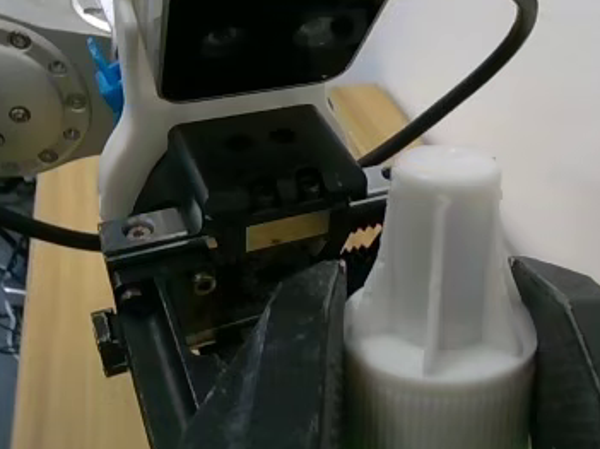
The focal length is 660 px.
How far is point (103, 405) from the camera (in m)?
0.322
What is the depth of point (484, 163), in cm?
7.8
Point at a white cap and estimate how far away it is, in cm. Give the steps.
Pixel: (438, 357)
Endpoints: (346, 326), (523, 326)
Apparent span = 523 - 346 = 177 px
Actual span ≈ 2.3 cm
Depth = focal length * actual span / apparent span = 660 * 2.3 / 177 = 8.6 cm
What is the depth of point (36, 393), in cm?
32.6
